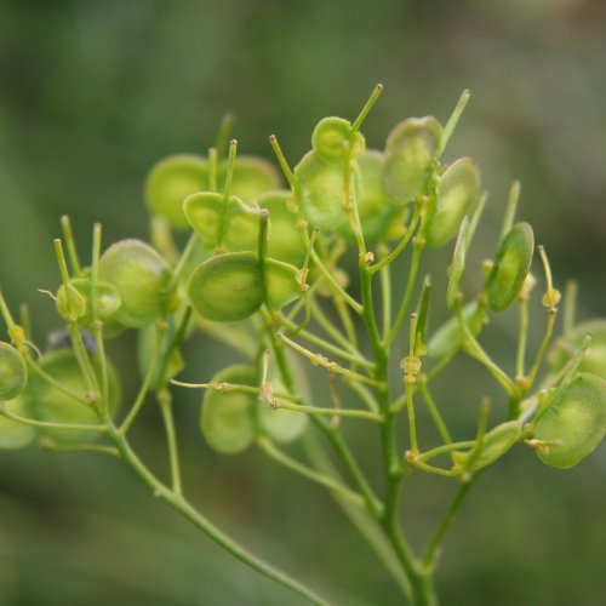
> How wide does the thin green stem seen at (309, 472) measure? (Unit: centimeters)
It measures about 0.1 centimeters.
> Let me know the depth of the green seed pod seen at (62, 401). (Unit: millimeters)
Looks like 144 millimeters.
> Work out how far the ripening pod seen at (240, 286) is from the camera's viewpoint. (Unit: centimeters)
Close to 13.3 centimeters.
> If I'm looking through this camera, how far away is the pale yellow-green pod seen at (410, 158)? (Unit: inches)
Approximately 5.2 inches.
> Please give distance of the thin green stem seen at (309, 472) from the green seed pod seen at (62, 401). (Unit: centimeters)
Close to 2.3 centimeters.
